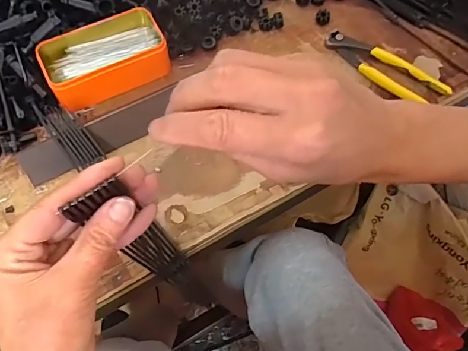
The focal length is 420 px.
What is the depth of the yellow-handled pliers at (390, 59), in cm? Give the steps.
Edges: (331, 33), (447, 96)
Physical span across the line of sight: about 16.6 cm
Span in pixels = sqrt((447 - 331)^2 + (96 - 33)^2) = 132 px
Distance from the camera = focal length * physical span / span in pixels = 420 * 16.6 / 132 = 52.8 cm
